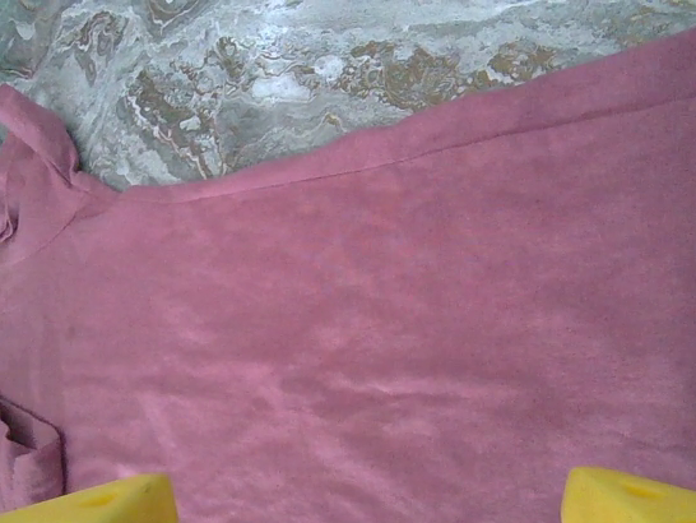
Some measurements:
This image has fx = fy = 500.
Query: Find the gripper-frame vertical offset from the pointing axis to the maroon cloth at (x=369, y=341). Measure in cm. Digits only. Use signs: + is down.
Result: 3.4
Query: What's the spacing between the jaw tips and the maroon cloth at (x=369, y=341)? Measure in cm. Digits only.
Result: 12.6
